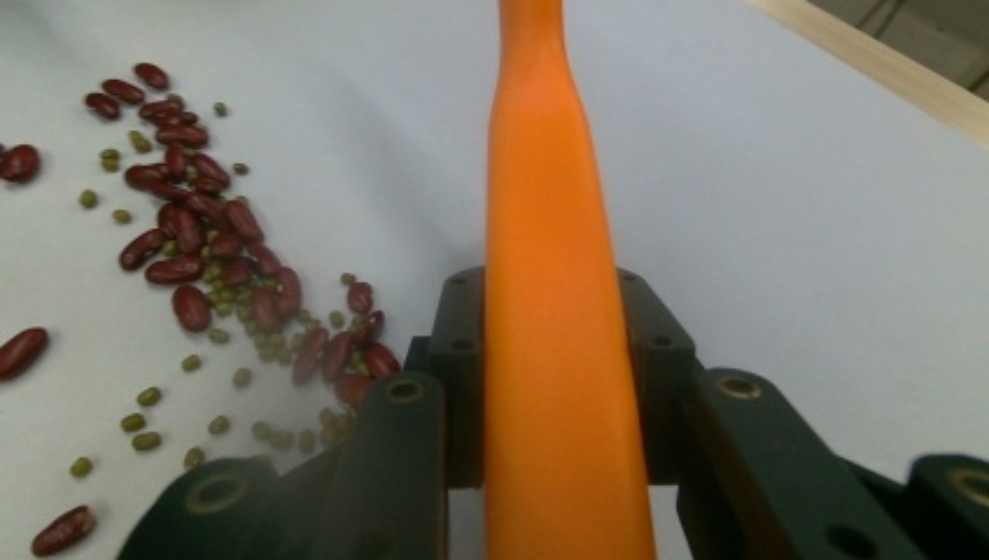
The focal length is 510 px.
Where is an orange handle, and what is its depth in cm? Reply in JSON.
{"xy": [565, 467], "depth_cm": 6.7}
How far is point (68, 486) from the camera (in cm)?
11.6
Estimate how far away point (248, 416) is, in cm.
13.0
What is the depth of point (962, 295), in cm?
18.8
